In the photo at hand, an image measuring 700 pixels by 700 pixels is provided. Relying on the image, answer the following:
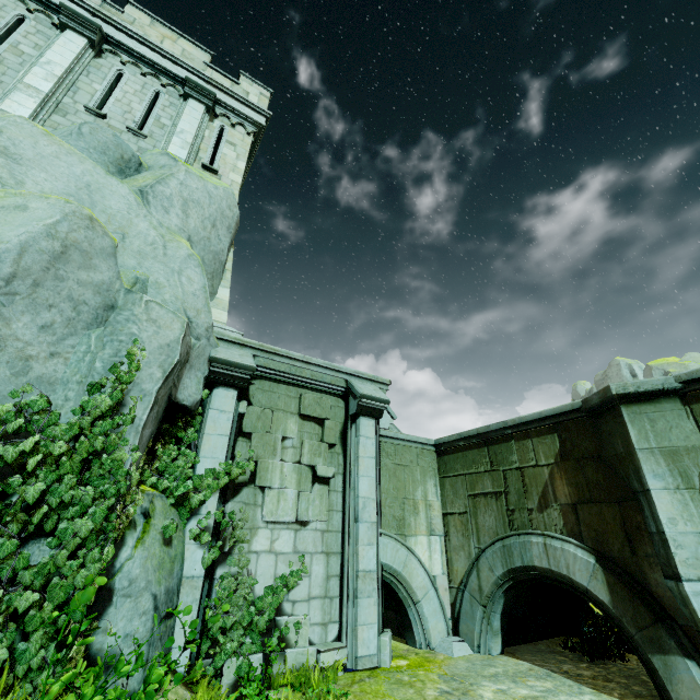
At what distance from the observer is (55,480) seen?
148 inches

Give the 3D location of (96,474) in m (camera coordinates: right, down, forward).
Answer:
(-3.04, 1.49, 4.20)

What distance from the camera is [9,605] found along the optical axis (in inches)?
126

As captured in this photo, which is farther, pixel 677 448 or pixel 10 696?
pixel 677 448

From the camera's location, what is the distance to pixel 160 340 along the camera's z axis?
5258 mm

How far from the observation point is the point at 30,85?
8.18 m

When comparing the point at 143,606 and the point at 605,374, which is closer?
the point at 143,606

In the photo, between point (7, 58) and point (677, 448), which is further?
point (7, 58)

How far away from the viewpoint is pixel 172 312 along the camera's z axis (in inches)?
219

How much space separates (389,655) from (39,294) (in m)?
8.58

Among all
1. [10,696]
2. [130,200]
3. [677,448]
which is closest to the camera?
[10,696]

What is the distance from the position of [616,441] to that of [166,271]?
8941 millimetres

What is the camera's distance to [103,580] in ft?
11.3

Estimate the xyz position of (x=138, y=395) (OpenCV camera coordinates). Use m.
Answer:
(-2.93, 0.63, 4.85)

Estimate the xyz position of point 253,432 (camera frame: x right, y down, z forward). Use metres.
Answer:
(-2.06, 1.75, 7.44)

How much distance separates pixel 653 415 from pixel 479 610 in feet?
18.4

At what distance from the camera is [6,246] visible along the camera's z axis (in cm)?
397

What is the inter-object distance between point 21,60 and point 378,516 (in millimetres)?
14137

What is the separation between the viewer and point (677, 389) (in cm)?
601

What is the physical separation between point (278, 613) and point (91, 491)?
4.38m

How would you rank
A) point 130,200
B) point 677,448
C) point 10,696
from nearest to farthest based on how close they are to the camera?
point 10,696 < point 677,448 < point 130,200

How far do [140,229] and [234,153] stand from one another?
613 cm

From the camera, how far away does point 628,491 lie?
20.7ft
